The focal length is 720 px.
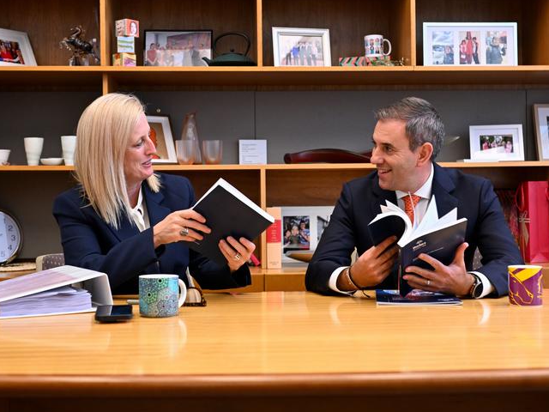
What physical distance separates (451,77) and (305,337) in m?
2.40

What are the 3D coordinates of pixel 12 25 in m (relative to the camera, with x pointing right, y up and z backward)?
(-1.28, 0.88, -3.53)

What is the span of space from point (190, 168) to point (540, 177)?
5.46 feet

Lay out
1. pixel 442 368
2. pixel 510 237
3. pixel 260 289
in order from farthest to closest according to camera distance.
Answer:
pixel 260 289
pixel 510 237
pixel 442 368

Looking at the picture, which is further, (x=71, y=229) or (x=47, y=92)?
(x=47, y=92)

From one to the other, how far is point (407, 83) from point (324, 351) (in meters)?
2.57

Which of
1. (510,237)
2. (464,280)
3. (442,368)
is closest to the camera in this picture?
(442,368)

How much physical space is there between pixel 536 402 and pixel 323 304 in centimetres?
58

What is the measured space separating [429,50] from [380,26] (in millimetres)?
352

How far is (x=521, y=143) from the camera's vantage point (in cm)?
349

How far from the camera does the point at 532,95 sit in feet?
11.8

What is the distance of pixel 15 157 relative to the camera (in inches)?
139

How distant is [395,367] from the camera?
1057mm

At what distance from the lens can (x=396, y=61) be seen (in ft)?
11.1

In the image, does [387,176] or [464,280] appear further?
[387,176]

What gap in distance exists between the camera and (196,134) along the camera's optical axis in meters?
3.48

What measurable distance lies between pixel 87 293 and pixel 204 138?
6.43 feet

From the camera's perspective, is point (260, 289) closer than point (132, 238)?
No

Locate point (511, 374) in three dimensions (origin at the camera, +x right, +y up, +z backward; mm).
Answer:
(338, -240, -1020)

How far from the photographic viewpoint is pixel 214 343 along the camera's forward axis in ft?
4.12

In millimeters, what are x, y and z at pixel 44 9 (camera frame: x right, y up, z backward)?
(-1131, 967, -3547)

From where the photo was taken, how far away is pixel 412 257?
178 centimetres

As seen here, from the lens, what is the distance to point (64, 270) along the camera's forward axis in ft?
5.89
